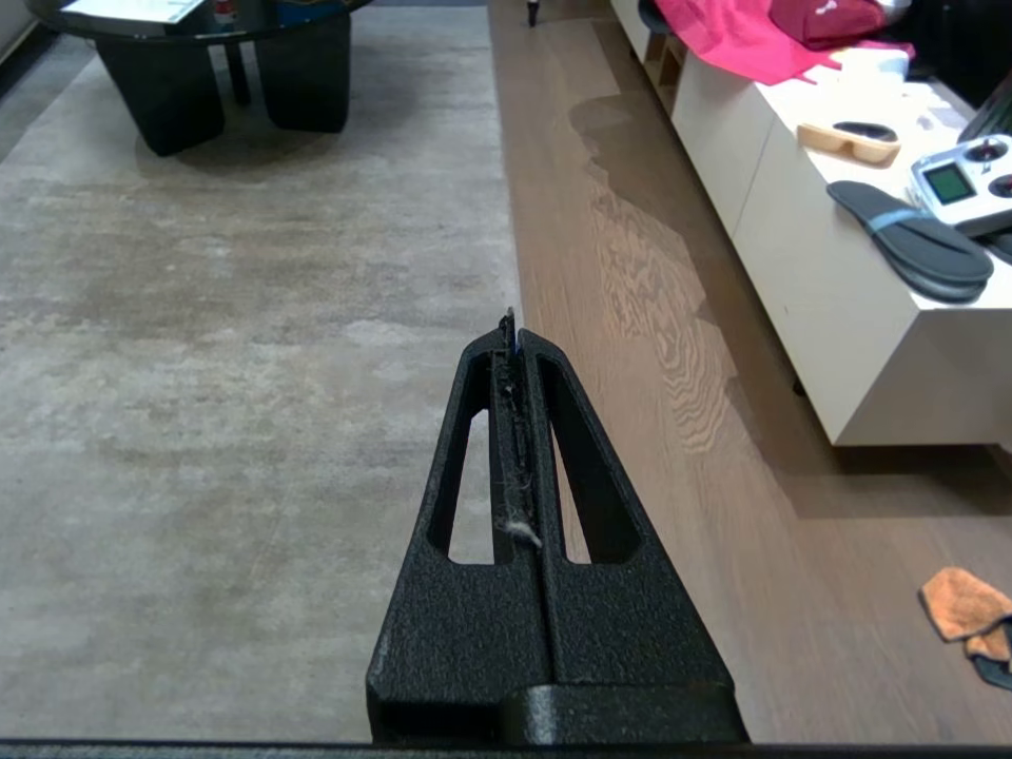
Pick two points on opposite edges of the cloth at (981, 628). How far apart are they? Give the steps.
True size: about 9.3 cm
Edge pixels: (964, 646), (1010, 599)
Size in pixels = sqrt((1010 - 964)^2 + (646 - 599)^2) = 66 px
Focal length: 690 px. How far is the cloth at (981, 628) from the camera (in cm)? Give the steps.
Distance = focal length * true size / size in pixels = 690 * 9.3 / 66 = 97.2 cm
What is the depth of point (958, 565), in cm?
107.8
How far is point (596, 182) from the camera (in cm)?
183.7
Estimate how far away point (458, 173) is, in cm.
185.9
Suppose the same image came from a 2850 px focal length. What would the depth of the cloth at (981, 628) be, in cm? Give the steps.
Distance = focal length * true size / size in pixels = 2850 * 9.3 / 66 = 401.6 cm
